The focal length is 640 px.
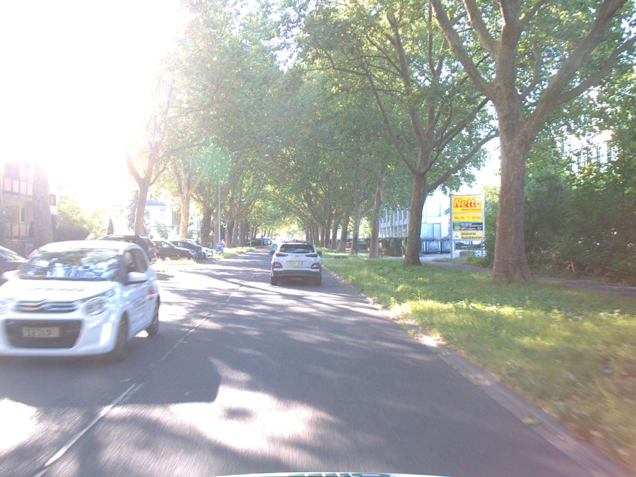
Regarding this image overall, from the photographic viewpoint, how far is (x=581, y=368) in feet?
22.8

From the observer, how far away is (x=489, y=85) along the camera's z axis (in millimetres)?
19097

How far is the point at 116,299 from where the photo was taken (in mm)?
8334

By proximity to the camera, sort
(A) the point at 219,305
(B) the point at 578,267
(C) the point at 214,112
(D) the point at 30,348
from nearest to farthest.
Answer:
(D) the point at 30,348
(A) the point at 219,305
(B) the point at 578,267
(C) the point at 214,112

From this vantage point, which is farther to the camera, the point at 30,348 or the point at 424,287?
the point at 424,287

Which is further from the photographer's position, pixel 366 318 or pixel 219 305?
pixel 219 305

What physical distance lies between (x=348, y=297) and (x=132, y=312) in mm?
10336

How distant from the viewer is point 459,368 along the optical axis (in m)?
8.05

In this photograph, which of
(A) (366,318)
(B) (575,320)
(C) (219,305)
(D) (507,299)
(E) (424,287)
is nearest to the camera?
(B) (575,320)

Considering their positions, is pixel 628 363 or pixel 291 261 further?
pixel 291 261

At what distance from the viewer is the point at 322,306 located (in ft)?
50.8

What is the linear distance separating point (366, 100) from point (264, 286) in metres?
22.6

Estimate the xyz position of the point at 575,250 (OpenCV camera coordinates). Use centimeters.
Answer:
(1083, 47, 2722)

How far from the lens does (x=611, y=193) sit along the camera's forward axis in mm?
26022

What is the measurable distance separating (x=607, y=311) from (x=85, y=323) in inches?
339

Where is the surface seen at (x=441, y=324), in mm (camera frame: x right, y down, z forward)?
(1983, 1316, 10339)

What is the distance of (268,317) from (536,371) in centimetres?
692

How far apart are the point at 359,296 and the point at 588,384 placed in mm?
12574

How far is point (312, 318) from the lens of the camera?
42.2 feet

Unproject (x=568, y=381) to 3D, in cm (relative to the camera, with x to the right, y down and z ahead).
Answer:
(250, 136, 648)

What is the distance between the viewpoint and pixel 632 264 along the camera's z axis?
21882mm

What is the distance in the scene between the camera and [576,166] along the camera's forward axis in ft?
86.8

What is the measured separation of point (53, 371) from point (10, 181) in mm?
38107
